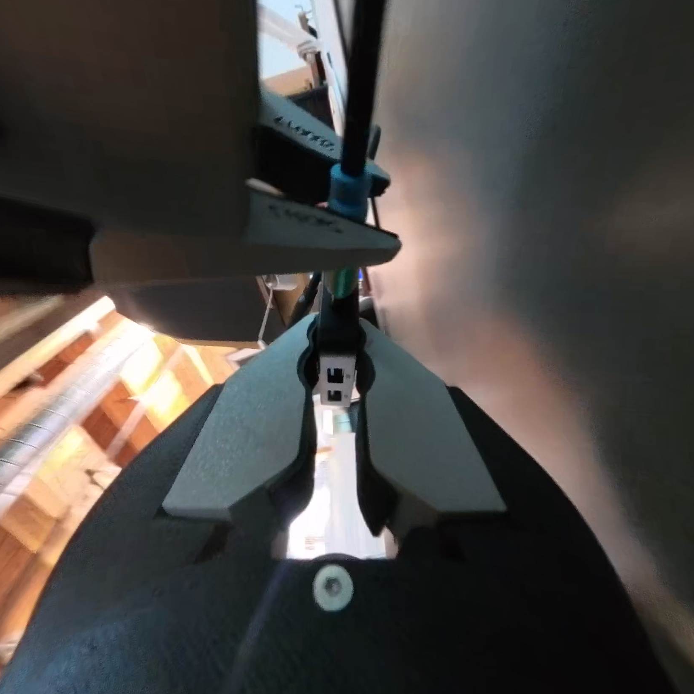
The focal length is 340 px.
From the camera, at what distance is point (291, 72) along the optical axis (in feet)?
9.351

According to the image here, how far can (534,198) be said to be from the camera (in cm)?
6.1

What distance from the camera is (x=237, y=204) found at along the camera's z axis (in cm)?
6.2

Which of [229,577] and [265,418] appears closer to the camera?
[229,577]

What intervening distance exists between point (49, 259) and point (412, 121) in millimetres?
118

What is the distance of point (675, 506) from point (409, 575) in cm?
3.7

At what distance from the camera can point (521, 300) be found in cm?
7.5

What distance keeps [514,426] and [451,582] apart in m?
0.058

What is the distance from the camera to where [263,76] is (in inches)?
116.17

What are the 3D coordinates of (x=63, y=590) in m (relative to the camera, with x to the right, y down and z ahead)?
(-0.044, 0.038, 0.051)

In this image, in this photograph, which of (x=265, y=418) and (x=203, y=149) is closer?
(x=203, y=149)

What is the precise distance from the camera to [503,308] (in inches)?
3.33

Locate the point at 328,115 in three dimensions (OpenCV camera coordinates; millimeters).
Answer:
(-86, -1045, 1543)

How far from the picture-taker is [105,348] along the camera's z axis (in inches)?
100.12

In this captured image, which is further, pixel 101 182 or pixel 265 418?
pixel 265 418

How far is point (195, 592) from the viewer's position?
0.048m

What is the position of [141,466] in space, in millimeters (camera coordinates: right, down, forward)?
(-43, 25, 70)

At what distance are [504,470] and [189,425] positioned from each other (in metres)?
0.071

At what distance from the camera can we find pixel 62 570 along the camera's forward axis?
0.175 feet

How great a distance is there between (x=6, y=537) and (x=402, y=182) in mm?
3386

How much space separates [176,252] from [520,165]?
63 mm
